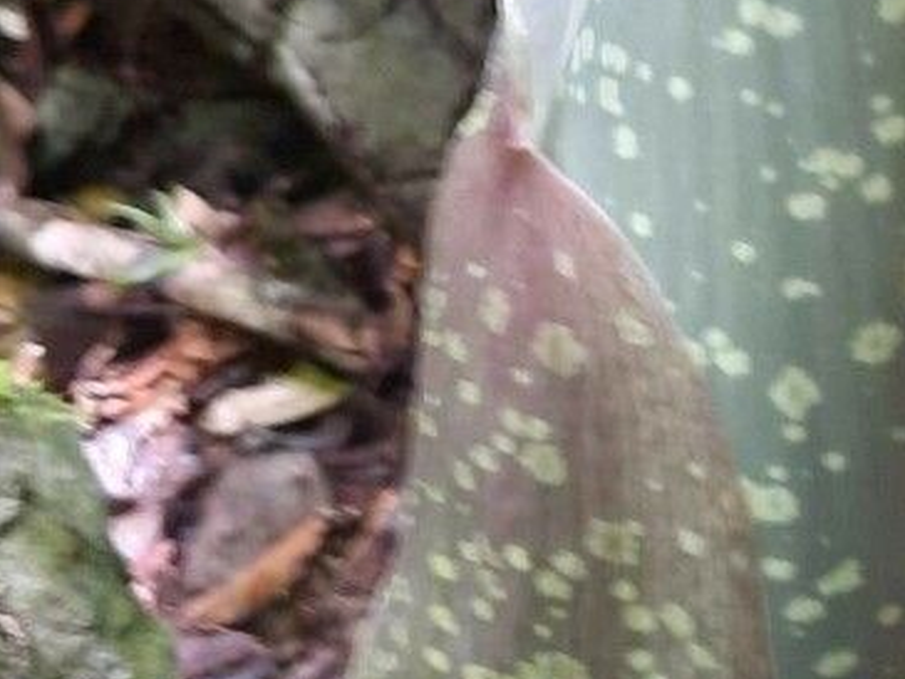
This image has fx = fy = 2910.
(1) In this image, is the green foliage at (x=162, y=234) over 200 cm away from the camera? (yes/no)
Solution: no
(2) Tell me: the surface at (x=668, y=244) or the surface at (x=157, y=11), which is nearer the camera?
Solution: the surface at (x=668, y=244)
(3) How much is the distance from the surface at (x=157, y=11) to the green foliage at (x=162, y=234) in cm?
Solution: 10.5 cm
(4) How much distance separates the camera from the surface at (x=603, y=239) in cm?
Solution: 51.1 cm
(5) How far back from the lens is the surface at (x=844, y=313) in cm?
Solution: 51.9 cm
